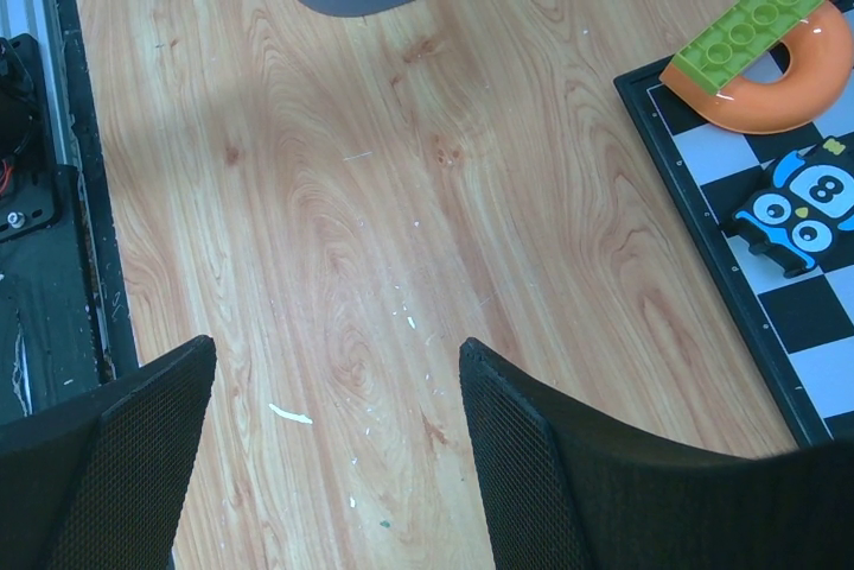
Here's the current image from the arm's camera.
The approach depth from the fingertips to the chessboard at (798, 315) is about 0.09 metres.
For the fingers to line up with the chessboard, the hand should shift 0.25 metres right.
